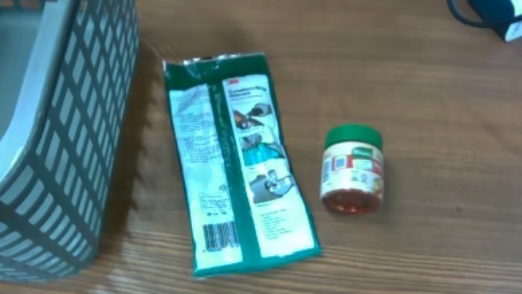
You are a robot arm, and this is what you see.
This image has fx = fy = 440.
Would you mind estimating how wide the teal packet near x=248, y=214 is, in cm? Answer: approximately 12.3 cm
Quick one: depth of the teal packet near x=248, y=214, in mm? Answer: approximately 484 mm
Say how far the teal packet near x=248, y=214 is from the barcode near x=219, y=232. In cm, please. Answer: approximately 3.9 cm
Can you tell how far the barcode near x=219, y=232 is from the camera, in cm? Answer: approximately 47.2 cm
